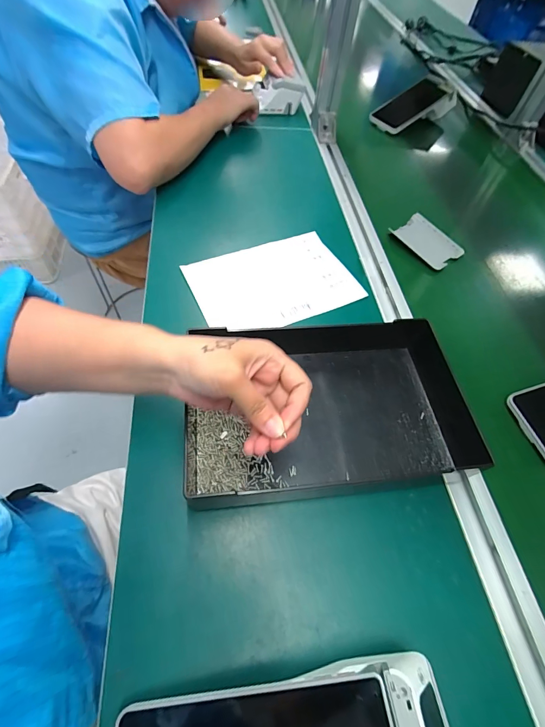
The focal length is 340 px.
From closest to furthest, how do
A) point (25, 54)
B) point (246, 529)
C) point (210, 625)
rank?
point (210, 625) → point (246, 529) → point (25, 54)

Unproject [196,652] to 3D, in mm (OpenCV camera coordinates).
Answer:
(-55, 209, 248)

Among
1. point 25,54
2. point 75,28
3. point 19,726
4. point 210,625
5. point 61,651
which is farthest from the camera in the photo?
point 25,54

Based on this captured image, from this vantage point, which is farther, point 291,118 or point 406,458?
point 291,118

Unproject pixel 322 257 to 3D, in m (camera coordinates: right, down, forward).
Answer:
(0.073, -0.153, 0.497)

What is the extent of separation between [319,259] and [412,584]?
1.299ft

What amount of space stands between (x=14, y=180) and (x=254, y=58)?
0.96 meters

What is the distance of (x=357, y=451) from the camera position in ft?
1.08

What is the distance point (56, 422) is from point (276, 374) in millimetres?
1007

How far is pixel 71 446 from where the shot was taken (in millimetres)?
996

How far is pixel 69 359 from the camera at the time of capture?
26.1 centimetres

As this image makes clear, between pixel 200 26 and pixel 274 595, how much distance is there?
3.766ft

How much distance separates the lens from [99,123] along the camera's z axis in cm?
47.6

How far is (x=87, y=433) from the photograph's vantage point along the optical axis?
1.02 m

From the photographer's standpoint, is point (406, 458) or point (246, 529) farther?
point (406, 458)

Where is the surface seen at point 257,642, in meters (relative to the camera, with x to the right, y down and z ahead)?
(-0.011, 0.205, 0.253)

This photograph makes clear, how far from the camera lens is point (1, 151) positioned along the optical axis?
1.33 metres

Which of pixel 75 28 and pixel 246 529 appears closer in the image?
pixel 246 529

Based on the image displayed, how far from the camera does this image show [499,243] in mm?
1007

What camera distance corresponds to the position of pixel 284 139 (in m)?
0.69

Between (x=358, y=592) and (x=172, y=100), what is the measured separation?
0.88 metres

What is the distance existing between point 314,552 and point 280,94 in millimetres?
834

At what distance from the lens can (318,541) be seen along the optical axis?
0.976ft
